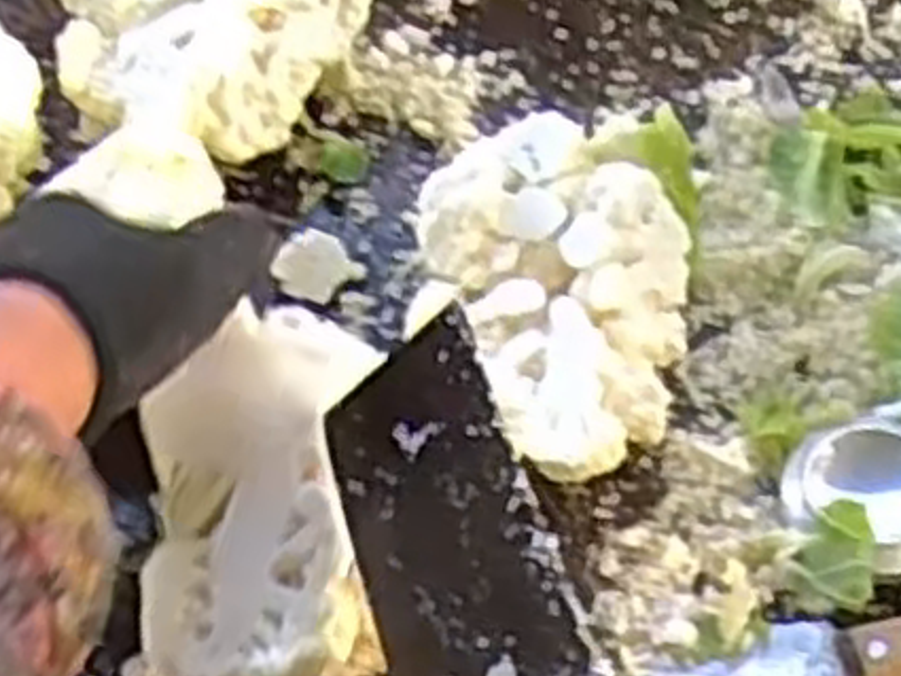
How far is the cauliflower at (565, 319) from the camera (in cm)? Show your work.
Edges: (551, 111), (553, 480)
Actual size ≈ 13.7 cm
Apparent size = √((553 − 551)² + (480 − 111)²) = 369 px
Focal length ≈ 1500 px
Depth = focal length × actual size ÷ apparent size = 1500 × 13.7 ÷ 369 = 55.7 cm
